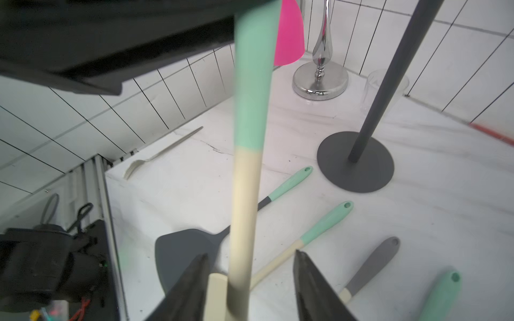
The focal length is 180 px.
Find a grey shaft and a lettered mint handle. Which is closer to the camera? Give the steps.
Grey shaft: pixel (386, 251), depth ≈ 27.3 cm
Lettered mint handle: pixel (343, 209), depth ≈ 31.3 cm
Compare the depths: 27.3 < 31.3
Closer to the camera: grey shaft
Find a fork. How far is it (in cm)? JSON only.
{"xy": [136, 164], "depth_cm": 46.3}
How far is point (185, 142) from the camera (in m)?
0.480
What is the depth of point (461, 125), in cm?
37.0
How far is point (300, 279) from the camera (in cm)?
8.3
